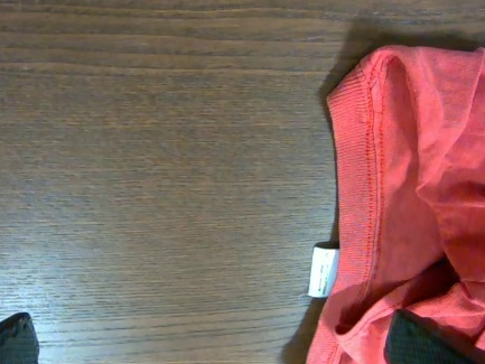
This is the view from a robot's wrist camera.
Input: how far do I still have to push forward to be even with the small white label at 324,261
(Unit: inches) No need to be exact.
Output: 4 in
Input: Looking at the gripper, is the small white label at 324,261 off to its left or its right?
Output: Right
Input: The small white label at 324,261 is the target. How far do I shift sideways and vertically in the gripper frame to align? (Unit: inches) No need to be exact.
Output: 2 in right, 2 in down
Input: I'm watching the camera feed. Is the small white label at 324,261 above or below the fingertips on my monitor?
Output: Above
